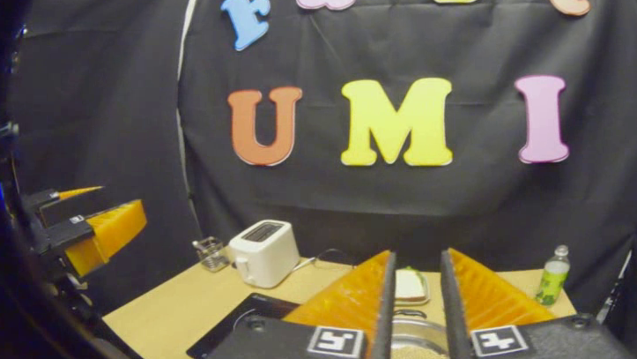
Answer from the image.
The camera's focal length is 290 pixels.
measured depth of the spot at pixel (591, 287): 0.657 meters
camera-to-spot at pixel (525, 169) distance: 0.702 meters
the spot at pixel (522, 91) camera range: 0.651 meters
extra depth of the spot at pixel (408, 236) over the spot at pixel (517, 174): 0.200 meters
depth of the spot at pixel (359, 86): 0.872 meters
camera-to-spot at pixel (549, 118) distance: 0.627 meters
